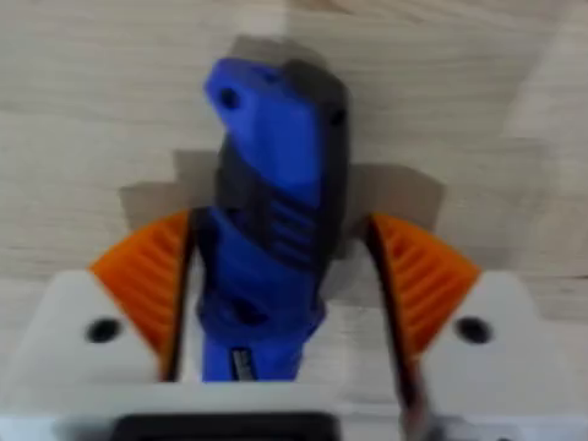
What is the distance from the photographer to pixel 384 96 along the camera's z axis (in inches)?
6.46

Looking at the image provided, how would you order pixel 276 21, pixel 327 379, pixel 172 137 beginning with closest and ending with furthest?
pixel 276 21 < pixel 172 137 < pixel 327 379

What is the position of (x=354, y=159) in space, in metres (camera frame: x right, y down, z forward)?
(0.024, -0.024, 0.180)

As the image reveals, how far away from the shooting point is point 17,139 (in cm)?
17.2

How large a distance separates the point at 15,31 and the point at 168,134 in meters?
0.06

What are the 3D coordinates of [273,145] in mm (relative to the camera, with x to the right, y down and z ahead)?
(-7, -27, 158)

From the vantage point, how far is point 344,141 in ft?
0.55

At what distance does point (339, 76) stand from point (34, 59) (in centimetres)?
10.8

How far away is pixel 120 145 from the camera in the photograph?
17.4cm

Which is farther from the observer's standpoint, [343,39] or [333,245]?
[333,245]

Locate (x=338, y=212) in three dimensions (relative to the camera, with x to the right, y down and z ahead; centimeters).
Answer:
(1.8, -0.3, 18.1)

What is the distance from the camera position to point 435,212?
19.7 centimetres

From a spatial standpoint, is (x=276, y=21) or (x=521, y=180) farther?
(x=521, y=180)

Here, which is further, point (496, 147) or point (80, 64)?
point (496, 147)

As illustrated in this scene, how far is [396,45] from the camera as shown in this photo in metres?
0.15

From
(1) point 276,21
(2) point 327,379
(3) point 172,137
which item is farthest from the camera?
(2) point 327,379

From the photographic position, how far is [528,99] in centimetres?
16.6

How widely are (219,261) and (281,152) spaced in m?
0.06

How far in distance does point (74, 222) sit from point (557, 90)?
0.663 feet

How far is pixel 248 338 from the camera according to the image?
0.20 metres

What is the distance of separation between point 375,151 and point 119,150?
0.10 meters

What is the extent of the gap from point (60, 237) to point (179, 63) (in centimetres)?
10.3

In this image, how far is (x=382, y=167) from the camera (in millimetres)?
182
